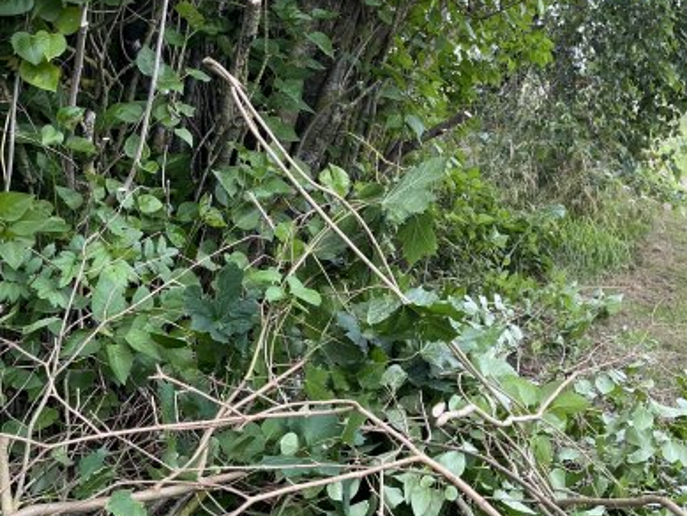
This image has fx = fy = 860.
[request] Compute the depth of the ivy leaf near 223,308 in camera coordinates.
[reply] 1.58 m
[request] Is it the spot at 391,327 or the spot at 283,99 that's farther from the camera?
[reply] The spot at 283,99
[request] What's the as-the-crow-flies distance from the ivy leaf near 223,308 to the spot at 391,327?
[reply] 0.31 m
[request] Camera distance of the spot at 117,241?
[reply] 1.68 m
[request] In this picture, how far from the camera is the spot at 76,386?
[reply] 1.60 m
